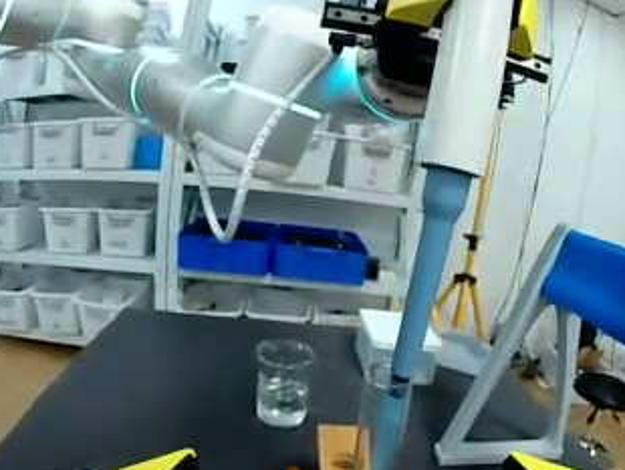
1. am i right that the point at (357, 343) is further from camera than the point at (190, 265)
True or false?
false
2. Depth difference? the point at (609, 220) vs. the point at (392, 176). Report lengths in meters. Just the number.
0.60
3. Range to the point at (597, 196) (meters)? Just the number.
2.45
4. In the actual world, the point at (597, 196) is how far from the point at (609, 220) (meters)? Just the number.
0.21
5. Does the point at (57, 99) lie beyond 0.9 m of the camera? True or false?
true
